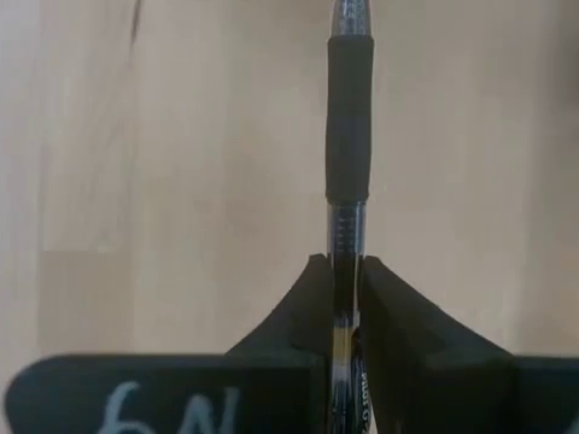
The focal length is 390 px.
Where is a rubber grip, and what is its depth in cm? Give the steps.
Pixel: (351, 48)
Endpoints: (347, 202), (351, 35)
Span in pixels = √((351 - 347)² + (202 - 35)²) = 167 px
Actual span ≈ 3.8 cm
Distance from the camera = focal length × actual span / span in pixels = 390 × 3.8 / 167 = 8.9 cm
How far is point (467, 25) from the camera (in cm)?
22.1
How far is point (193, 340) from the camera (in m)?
0.214
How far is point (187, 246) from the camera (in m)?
0.208
